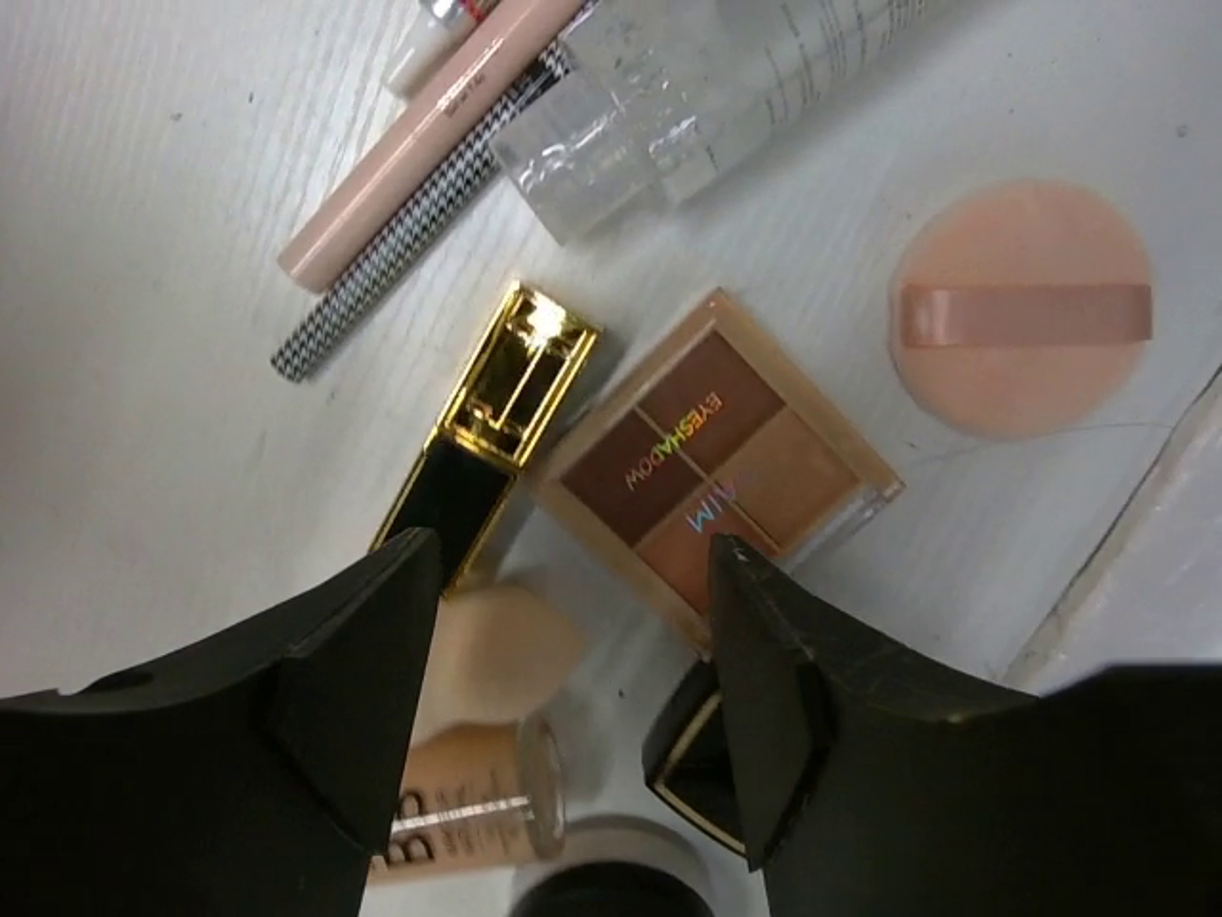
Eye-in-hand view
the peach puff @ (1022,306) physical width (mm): 57
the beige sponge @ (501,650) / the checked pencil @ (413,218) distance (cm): 10.4
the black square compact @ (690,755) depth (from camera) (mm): 191
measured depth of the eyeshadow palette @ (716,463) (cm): 18.4
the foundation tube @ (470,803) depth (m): 0.178
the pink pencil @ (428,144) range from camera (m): 0.172
